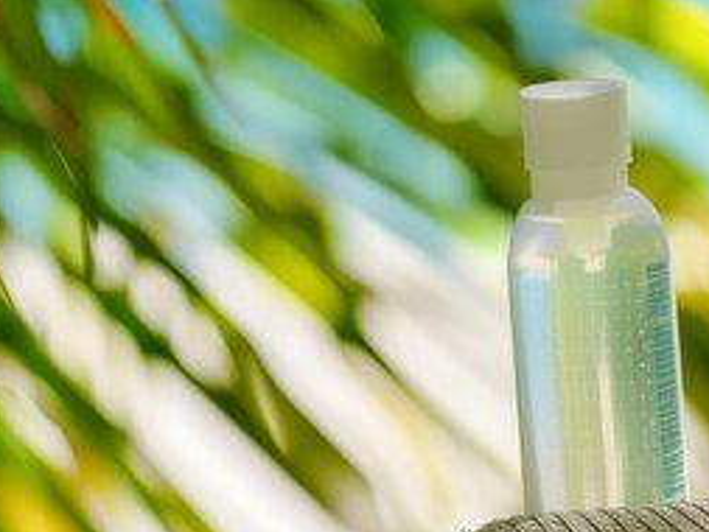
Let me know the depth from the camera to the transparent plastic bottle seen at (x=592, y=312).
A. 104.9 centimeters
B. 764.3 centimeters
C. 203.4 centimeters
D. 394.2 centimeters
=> A. 104.9 centimeters
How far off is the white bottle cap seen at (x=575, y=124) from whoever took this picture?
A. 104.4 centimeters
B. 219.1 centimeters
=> A. 104.4 centimeters
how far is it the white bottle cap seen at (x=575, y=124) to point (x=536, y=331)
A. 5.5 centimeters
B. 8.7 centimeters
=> A. 5.5 centimeters
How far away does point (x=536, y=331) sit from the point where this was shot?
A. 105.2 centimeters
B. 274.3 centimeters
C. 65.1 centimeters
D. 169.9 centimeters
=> A. 105.2 centimeters
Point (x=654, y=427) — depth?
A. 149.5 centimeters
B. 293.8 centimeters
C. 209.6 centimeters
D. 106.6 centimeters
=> D. 106.6 centimeters
